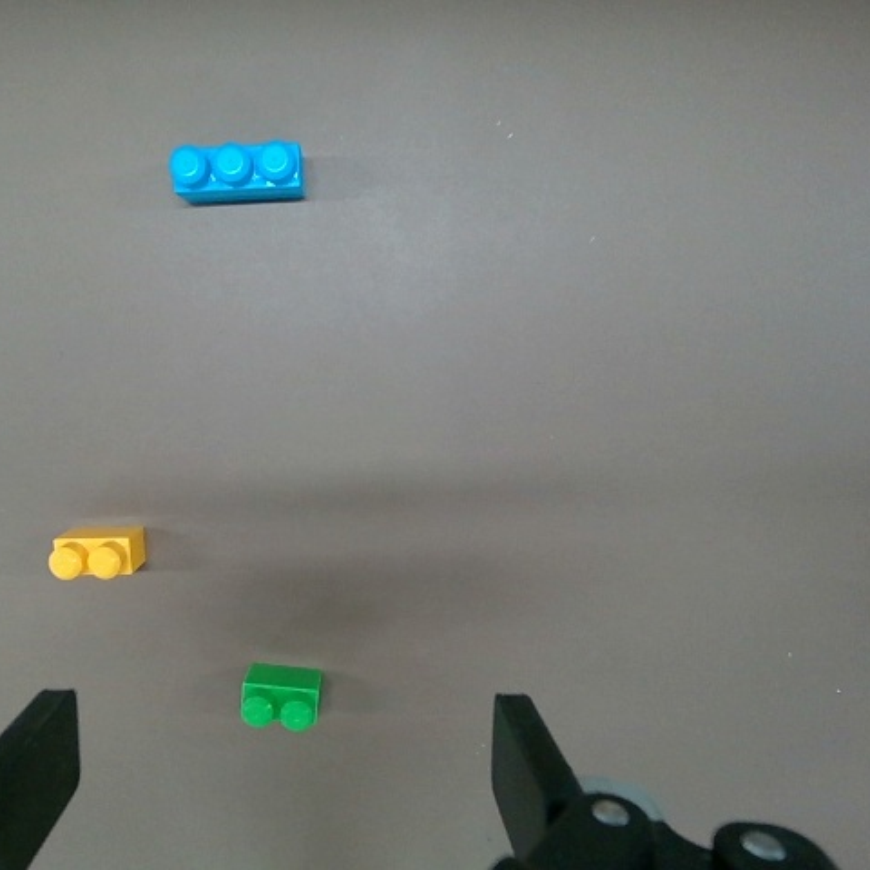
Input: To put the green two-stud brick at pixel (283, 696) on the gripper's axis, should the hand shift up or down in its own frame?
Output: Down.
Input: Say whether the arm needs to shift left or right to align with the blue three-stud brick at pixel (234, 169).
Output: Left.
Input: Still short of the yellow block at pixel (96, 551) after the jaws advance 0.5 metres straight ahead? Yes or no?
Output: No.
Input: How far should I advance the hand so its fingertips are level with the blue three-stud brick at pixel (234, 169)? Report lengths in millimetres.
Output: 353 millimetres.
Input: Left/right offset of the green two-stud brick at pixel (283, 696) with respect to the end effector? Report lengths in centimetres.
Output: Left by 3.1 centimetres.
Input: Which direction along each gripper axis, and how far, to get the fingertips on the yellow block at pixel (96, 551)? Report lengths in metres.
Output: Left by 0.175 metres; down by 0.056 metres; forward by 0.379 metres.
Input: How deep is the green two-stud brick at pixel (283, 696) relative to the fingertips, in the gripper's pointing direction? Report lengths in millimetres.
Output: 389 millimetres.
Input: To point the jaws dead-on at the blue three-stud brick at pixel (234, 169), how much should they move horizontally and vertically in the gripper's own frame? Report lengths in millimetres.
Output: Left by 61 millimetres; up by 226 millimetres.
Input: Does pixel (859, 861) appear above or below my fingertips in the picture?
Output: Below.
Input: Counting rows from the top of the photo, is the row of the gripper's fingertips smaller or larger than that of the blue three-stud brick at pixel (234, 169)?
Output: Larger.
